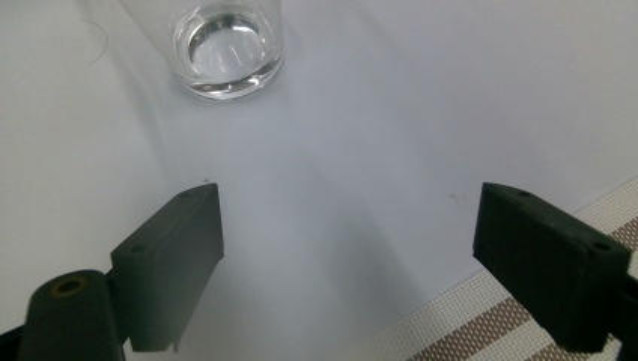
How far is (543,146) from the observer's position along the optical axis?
17.1 centimetres

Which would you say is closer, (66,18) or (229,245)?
(229,245)

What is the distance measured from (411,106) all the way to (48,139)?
0.198 metres

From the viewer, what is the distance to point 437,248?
6.05 inches

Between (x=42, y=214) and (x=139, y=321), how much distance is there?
0.139m

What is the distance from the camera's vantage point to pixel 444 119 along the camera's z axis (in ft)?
0.580

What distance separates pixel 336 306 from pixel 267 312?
0.031m

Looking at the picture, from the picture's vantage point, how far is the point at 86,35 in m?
0.200

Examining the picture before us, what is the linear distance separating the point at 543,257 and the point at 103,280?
0.299 ft

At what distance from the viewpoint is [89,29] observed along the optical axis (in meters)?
0.201

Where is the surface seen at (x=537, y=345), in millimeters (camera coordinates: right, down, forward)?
(94, 71, 139)

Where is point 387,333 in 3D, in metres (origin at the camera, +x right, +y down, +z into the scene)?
(0.030, 0.067, 0.142)

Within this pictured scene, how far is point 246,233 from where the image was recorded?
0.157 metres

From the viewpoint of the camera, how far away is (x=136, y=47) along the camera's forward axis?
196 millimetres

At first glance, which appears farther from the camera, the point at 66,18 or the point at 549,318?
the point at 66,18

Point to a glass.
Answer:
(227, 45)

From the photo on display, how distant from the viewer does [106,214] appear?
0.528 ft

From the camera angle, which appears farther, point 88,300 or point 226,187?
point 226,187
